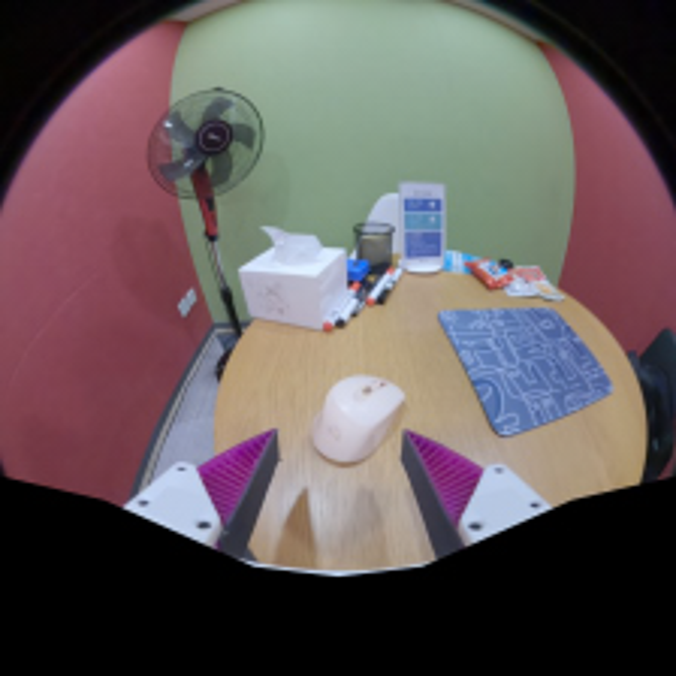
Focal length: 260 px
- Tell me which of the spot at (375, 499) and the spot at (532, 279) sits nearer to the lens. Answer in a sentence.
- Weighing the spot at (375, 499) against the spot at (532, 279) for camera distance, the nearer is the spot at (375, 499).
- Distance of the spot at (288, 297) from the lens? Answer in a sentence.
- The range from the camera to the spot at (288, 297) is 39.3 centimeters.
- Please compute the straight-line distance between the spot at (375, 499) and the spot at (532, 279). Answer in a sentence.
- Going straight from the spot at (375, 499) to the spot at (532, 279) covers 63.3 centimeters.
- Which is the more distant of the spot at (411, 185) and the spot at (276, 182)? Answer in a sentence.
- From the camera's viewpoint, the farther of the spot at (411, 185) and the spot at (276, 182) is the spot at (276, 182).
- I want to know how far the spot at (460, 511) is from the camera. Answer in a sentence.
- The spot at (460, 511) has a depth from the camera of 7.2 centimeters.
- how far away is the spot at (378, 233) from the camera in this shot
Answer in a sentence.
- Measured from the camera, the spot at (378, 233) is 50.0 centimeters away.
